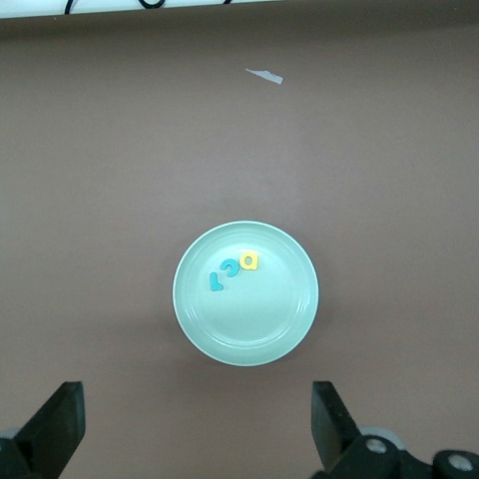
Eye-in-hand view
The gripper must shift which way to line up with the blue plate @ [245, 281], left or right?
Answer:
Right.
How much approach distance remains between the fingertips and the blue plate @ [245, 281]?
Answer:
About 14.9 in.
